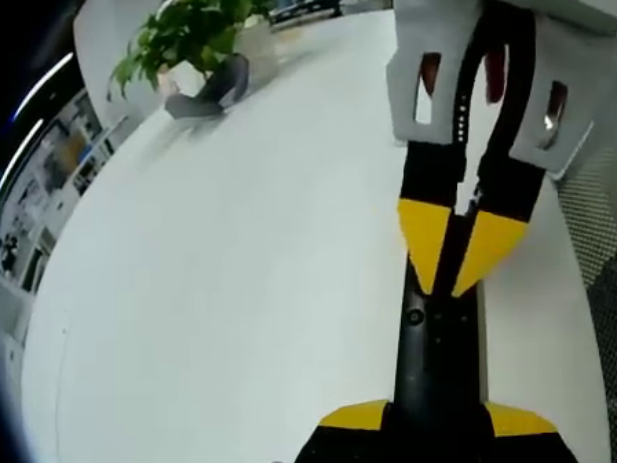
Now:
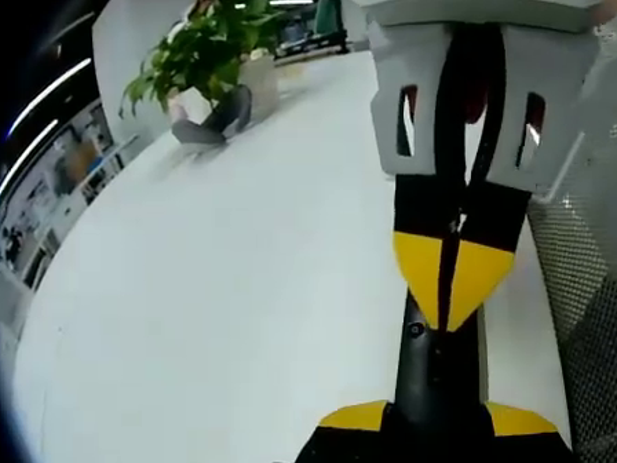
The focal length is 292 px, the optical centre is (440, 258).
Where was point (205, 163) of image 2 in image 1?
[202, 136]
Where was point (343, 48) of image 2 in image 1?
[336, 11]
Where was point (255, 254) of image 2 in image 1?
[268, 231]
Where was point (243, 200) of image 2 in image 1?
[248, 173]
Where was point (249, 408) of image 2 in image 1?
[280, 402]
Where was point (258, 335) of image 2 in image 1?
[281, 322]
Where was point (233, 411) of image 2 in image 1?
[262, 407]
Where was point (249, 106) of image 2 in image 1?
[246, 74]
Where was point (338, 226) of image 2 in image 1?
[357, 197]
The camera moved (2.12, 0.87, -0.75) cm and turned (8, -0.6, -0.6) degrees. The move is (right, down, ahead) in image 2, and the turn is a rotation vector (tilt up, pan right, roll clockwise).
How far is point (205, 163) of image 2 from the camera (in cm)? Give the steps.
Match in image 1: (202, 136)
Lens distortion: too large to triangulate
Estimated depth ~ 33.5 cm
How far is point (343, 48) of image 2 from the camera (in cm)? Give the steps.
Match in image 1: (336, 11)
Lens distortion: too large to triangulate
Estimated depth ~ 136.3 cm
